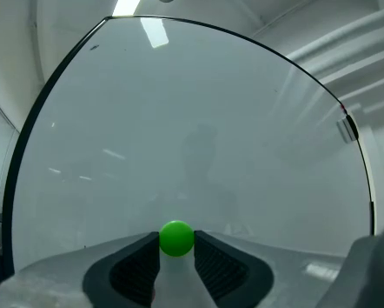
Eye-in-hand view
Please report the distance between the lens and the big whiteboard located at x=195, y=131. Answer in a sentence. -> The big whiteboard located at x=195, y=131 is at a depth of 0.146m.
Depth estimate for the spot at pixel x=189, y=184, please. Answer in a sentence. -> The distance from the camera to the spot at pixel x=189, y=184 is 0.122m.
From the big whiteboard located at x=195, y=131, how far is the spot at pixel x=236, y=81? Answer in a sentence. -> The big whiteboard located at x=195, y=131 and the spot at pixel x=236, y=81 sit about 0.135m from each other.
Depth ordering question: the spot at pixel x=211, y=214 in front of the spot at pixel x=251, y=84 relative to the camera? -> yes
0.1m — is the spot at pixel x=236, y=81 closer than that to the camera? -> no
